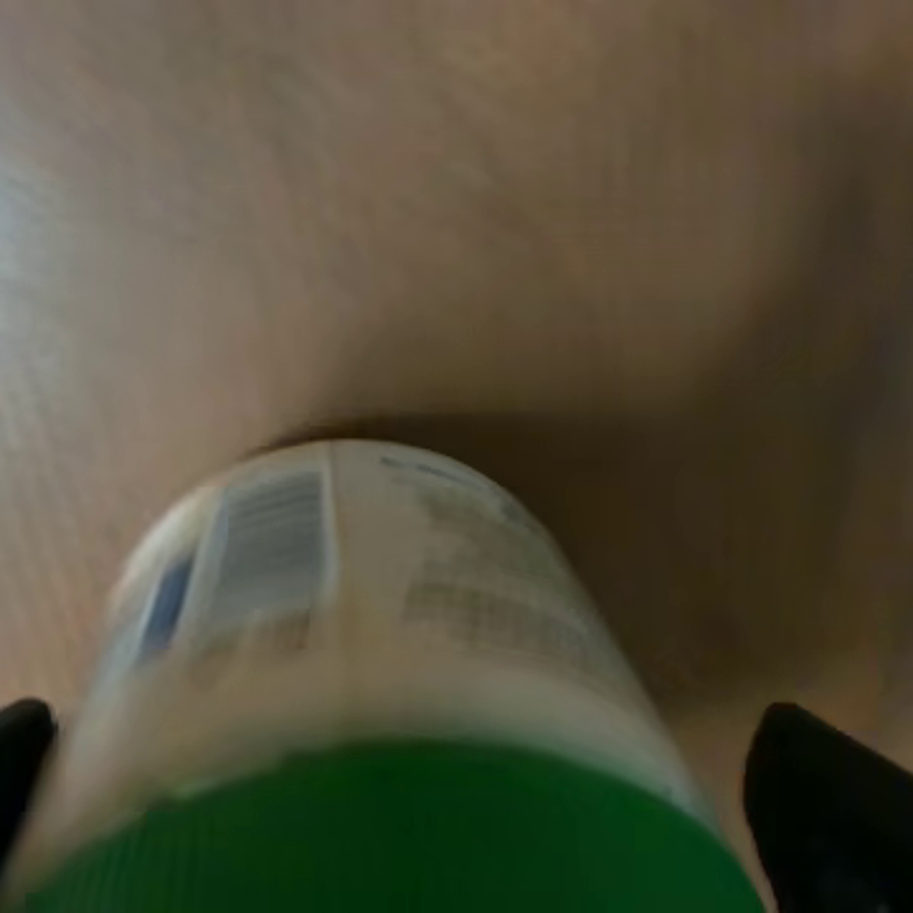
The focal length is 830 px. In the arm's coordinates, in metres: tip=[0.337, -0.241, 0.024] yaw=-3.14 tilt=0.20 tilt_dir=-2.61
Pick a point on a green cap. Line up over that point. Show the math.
Green cap: pixel (391, 850)
Spot straight below the gripper: (353, 603)
Error right in the image ≈ -0.005 m, ignoring height (the point only appears right of the landing spot because of the viewpoint)
Error up in the image ≈ 0.020 m, ignoring height (the point only appears below the landing spot because of the viewpoint)
Image right, in the arm's axes = (cos(yaw), sin(yaw)) = (cos(-3.14), sin(-3.14)) = (-1.000, -0.002)
Image up, in the arm's axes = (-sin(yaw), cos(yaw)) = (0.002, -1.000)
Move = error right · image right + error up · image up = -0.005 · (-1.000, -0.002) + 0.020 · (0.002, -1.000) = (0.005, -0.020) m
New position = tip + move = (0.337, -0.241) + (0.005, -0.020) = (0.342, -0.261) m
Length of the move = √(0.005² + (-0.020)²) = 0.021 m
Lined up already (within 0.02 m)? 0.021 ≥ 0.02, so no
